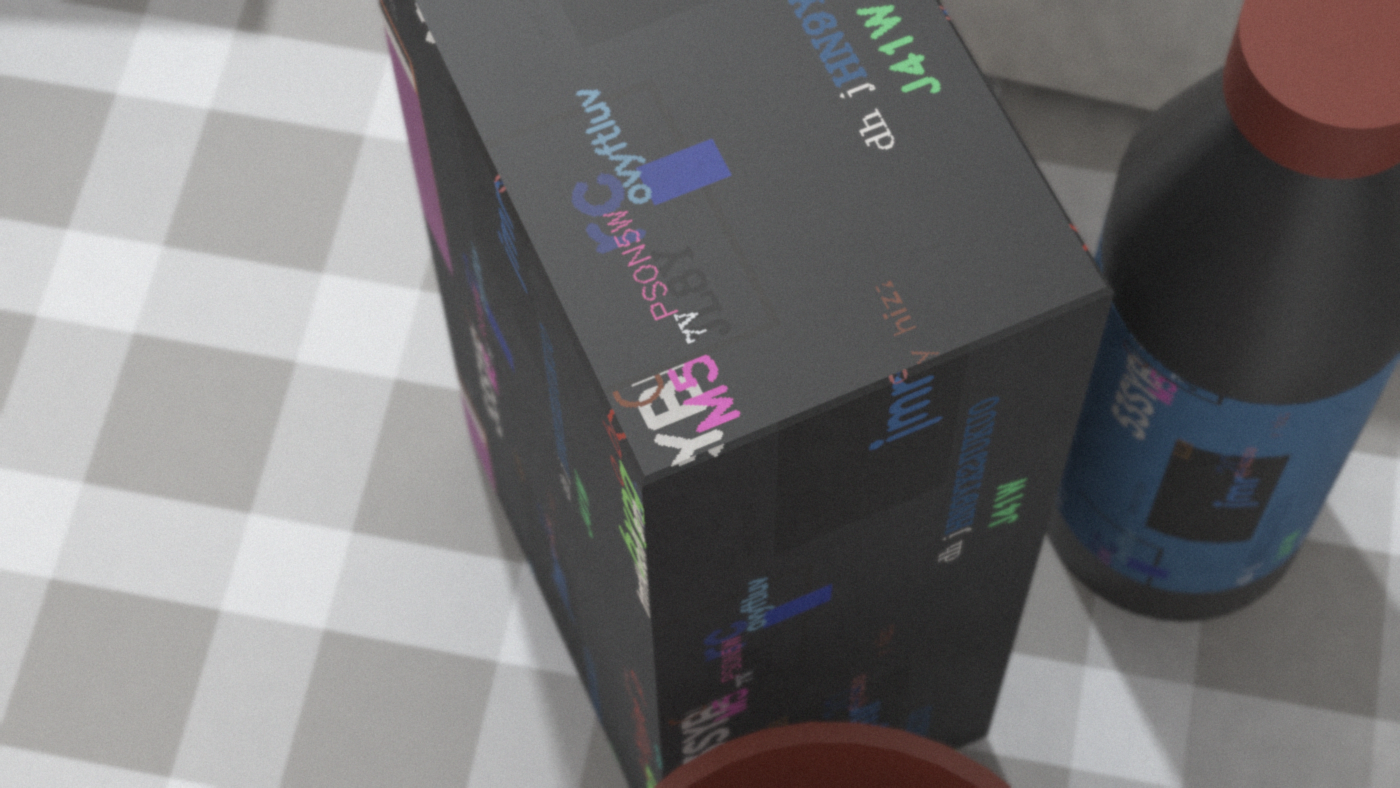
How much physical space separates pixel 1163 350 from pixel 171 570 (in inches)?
7.78

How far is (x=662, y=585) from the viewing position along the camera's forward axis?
1.088 ft

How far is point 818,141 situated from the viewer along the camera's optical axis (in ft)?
1.058

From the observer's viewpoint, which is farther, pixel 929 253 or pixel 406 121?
pixel 406 121

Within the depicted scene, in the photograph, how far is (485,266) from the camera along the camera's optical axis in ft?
1.194

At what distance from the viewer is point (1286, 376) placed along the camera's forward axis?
1.257ft

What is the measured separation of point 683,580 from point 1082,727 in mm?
155

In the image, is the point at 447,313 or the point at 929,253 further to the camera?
the point at 447,313

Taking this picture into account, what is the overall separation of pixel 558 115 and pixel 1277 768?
211 millimetres

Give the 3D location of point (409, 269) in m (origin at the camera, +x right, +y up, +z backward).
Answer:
(-0.058, 0.025, -0.509)

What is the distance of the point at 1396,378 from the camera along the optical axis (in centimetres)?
49.7

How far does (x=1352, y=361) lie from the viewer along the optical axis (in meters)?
0.382

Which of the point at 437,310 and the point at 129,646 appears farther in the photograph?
the point at 437,310

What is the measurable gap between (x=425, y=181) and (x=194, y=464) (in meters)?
0.120

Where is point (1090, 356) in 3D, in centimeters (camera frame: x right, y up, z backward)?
(5.0, 0.5, -32.8)

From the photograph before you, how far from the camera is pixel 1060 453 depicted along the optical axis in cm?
35.4

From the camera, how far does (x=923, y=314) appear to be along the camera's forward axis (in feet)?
1.021
